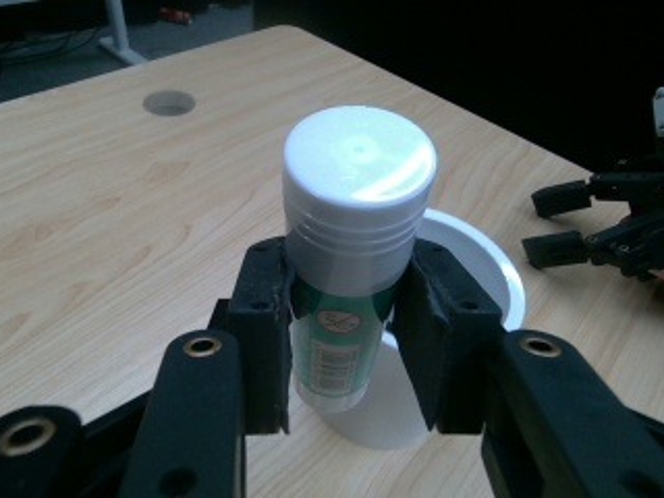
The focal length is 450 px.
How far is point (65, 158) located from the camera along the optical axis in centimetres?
35.0

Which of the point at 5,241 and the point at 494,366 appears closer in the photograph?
the point at 494,366

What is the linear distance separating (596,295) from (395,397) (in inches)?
8.81

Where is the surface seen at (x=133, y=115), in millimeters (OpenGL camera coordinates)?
(-185, 125, -406)

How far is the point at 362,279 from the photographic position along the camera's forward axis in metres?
0.08

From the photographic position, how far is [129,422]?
0.210 ft

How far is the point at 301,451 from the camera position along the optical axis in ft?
0.75

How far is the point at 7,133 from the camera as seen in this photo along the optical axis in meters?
0.36

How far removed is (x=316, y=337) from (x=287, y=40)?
1.809 feet

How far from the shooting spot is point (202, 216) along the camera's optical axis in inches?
13.00

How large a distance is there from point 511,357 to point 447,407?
0.02m

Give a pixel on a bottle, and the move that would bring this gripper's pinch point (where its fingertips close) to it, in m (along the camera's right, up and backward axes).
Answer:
(353, 250), offset (0.003, 0.007, 0.036)

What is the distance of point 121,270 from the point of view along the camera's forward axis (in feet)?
0.93

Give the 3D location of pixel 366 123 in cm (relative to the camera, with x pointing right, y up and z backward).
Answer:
(0.6, 2.3, -8.3)

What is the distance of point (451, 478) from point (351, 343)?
175 mm

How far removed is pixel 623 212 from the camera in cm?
41.7

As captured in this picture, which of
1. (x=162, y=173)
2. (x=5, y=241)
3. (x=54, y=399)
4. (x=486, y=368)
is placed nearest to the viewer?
(x=486, y=368)

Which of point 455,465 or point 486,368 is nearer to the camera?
point 486,368
